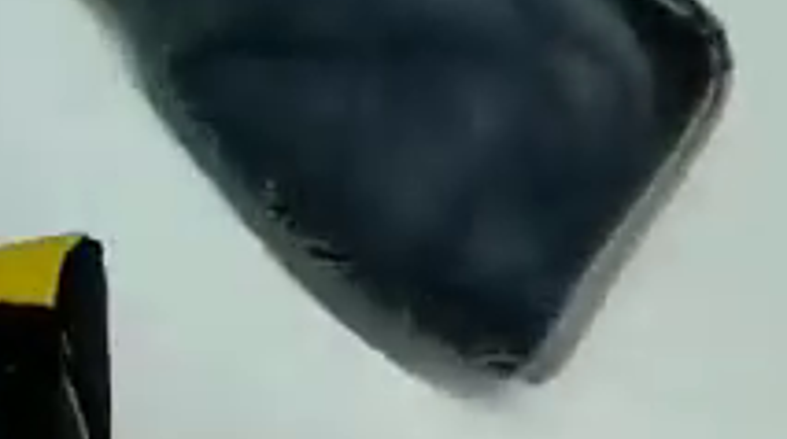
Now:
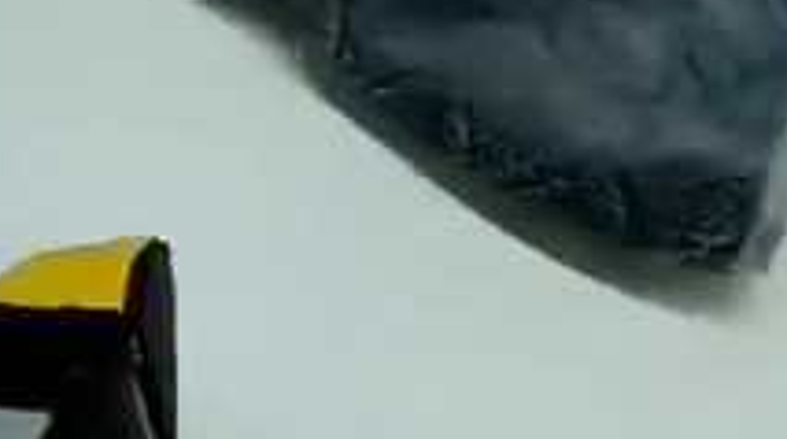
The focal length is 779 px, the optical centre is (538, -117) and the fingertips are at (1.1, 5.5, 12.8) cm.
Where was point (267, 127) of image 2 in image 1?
[98, 145]
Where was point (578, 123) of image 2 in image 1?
[388, 202]
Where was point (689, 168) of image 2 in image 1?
[491, 266]
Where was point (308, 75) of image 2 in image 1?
[149, 91]
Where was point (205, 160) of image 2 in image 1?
[35, 174]
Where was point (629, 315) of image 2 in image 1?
[404, 402]
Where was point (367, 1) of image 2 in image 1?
[211, 30]
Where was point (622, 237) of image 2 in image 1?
[412, 331]
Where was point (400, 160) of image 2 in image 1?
[224, 202]
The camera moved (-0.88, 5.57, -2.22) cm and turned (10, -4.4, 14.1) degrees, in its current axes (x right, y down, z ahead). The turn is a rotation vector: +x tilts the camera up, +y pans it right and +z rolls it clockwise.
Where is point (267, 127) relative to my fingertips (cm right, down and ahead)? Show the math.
Same point in image 1: (98, 145)
Lens distortion: too large to triangulate
Depth by eye ≈ 17.6 cm
Right of the camera ≈ -6.6 cm
Down from the camera ≈ 6.0 cm
From the fingertips = (right, down, depth) − fingertips = (-6.6, 6.0, 17.6) − (1.1, 5.5, 12.8) = (-7.7, 0.5, 4.8) cm
Would closing now pinch that exact spot? no
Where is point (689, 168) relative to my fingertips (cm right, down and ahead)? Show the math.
Same point in image 1: (491, 266)
Lens distortion: too large to triangulate
Depth by eye ≈ 17.2 cm
Right of the camera ≈ 3.6 cm
Down from the camera ≈ 6.7 cm
From the fingertips = (right, down, depth) − fingertips = (3.6, 6.7, 17.2) − (1.1, 5.5, 12.8) = (2.5, 1.2, 4.4) cm
Would closing now pinch that exact spot? no
